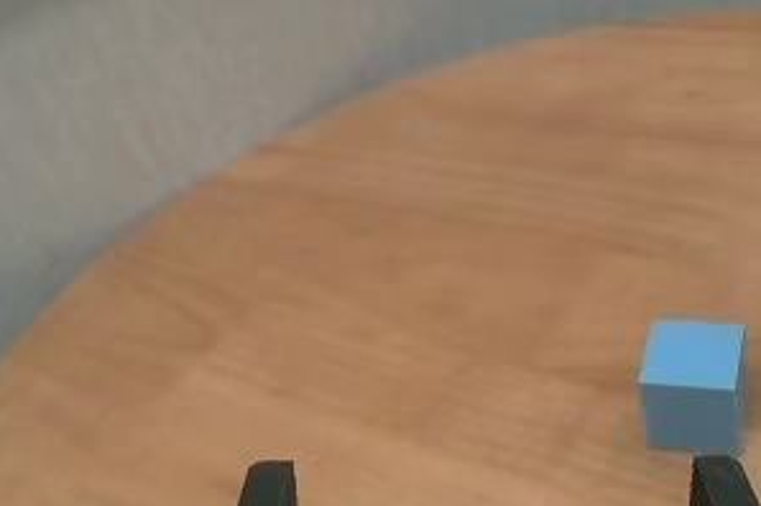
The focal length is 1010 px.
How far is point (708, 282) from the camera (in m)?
0.386
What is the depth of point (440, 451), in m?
0.346
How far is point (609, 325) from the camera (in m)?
0.379
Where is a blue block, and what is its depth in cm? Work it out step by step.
Location: (688, 382)
Edges: (692, 320), (692, 451)
Size in pixels = 451 - 320 = 131 px
Actual size ≈ 4.1 cm
Distance = focal length · actual size / size in pixels = 1010 · 4.1 / 131 = 31.6 cm
